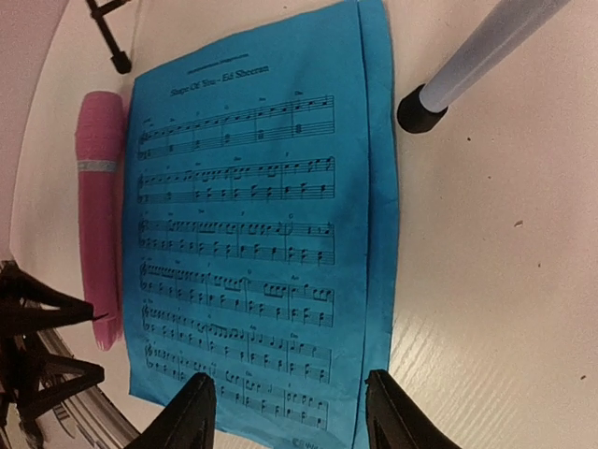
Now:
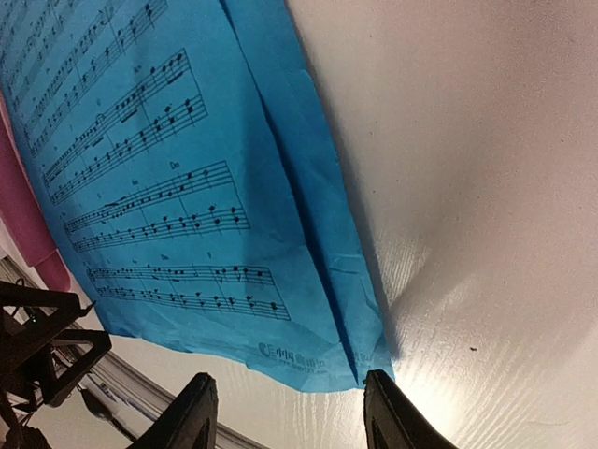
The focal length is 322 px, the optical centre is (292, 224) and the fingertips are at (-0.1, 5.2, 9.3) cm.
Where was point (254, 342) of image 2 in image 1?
[290, 437]
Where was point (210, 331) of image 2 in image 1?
[257, 423]
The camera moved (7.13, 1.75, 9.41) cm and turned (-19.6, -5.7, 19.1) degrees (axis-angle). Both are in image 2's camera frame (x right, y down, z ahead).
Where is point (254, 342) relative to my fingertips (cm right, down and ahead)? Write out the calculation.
In image 1: (290, 437)
Lens distortion: too large to triangulate
Depth ~ 13.2 cm
Right of the camera ~ -1.6 cm
Down from the camera ~ 5.1 cm
Offset = (right, down, depth) - fingertips = (-1.6, 5.1, 13.2) - (-0.1, 5.2, 9.3) = (-1.5, -0.1, 3.9) cm
Would the fingertips close on that exact spot? no
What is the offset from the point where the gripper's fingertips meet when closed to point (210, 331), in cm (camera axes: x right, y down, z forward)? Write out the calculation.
In image 1: (257, 423)
Lens distortion: too large to triangulate
Depth ~ 14.5 cm
Right of the camera ~ -3.9 cm
Down from the camera ~ 5.1 cm
Offset = (right, down, depth) - fingertips = (-3.9, 5.1, 14.5) - (-0.1, 5.2, 9.3) = (-3.8, -0.1, 5.2) cm
Would the fingertips close on that exact spot? no
